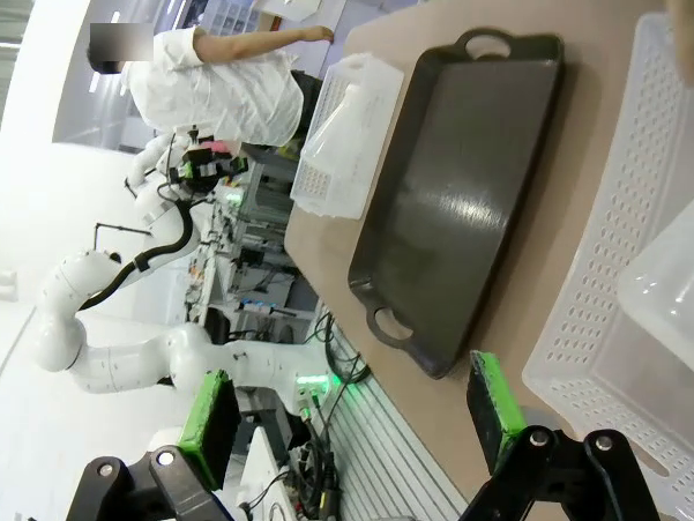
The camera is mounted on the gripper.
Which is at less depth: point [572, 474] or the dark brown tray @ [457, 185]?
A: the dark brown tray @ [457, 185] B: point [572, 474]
B
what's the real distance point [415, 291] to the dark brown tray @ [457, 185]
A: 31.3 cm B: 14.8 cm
B
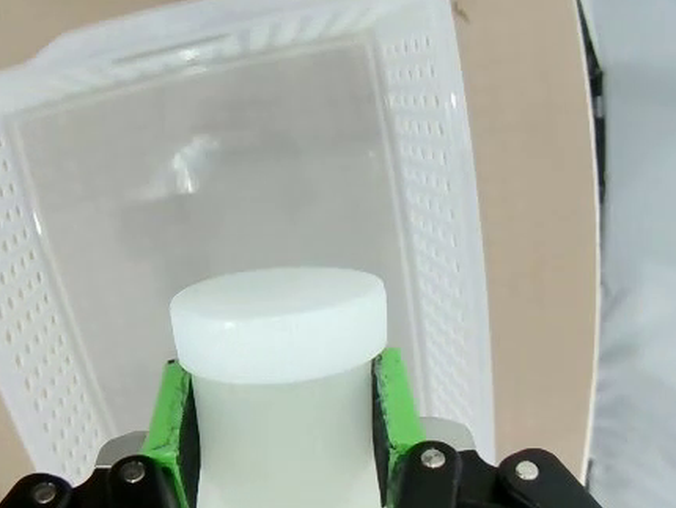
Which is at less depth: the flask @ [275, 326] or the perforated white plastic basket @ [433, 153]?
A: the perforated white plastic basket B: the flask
B
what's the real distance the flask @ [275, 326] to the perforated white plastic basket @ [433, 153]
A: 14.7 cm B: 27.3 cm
A
